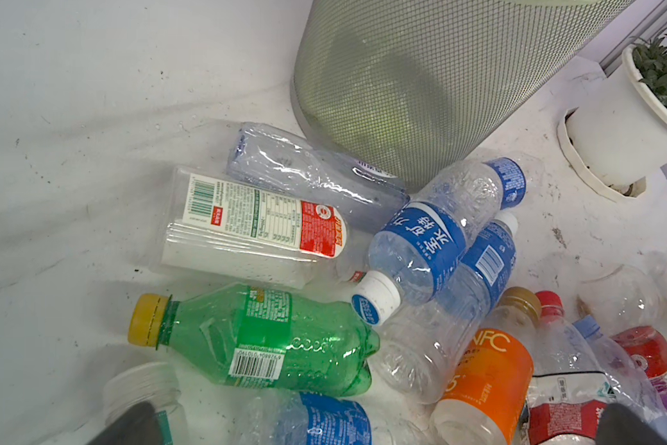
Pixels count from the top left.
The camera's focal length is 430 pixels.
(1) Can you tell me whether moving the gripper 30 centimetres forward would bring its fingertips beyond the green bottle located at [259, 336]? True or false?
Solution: true
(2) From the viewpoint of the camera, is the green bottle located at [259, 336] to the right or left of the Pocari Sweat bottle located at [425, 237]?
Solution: left
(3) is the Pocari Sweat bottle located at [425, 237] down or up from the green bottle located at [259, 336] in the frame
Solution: up
